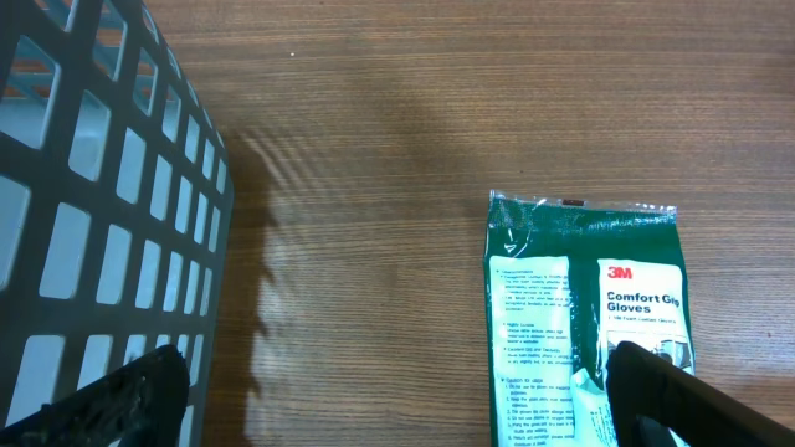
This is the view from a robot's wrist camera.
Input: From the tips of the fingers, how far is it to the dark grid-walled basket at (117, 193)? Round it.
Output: About 0.12m from the dark grid-walled basket at (117, 193).
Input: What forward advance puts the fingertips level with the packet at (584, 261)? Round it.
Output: The packet at (584, 261) is 0.16m ahead.
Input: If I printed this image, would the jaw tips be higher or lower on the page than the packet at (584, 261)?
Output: In the image, the jaw tips appear lower than the packet at (584, 261).
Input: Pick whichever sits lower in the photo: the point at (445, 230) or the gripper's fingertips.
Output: In the photo, the gripper's fingertips appear lower than the point at (445, 230).
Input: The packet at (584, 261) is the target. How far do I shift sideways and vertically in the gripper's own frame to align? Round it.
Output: Go 0.12m right and 0.07m down.
